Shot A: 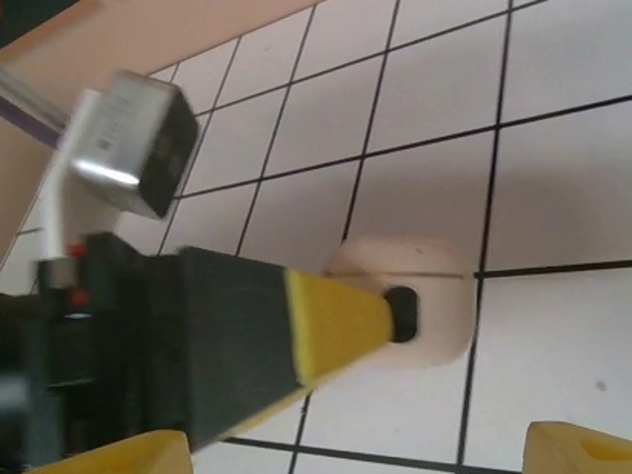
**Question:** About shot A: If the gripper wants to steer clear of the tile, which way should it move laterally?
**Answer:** left

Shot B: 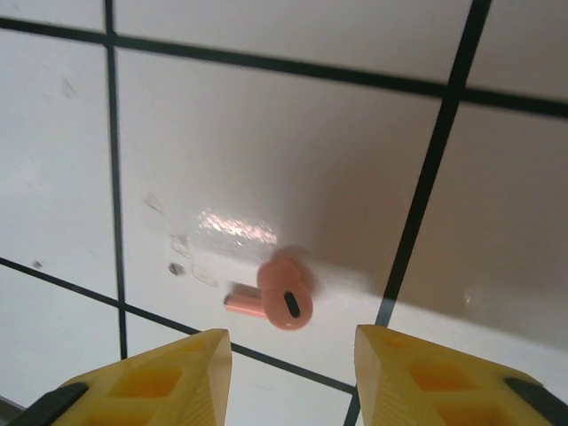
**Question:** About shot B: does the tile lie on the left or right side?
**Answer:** left

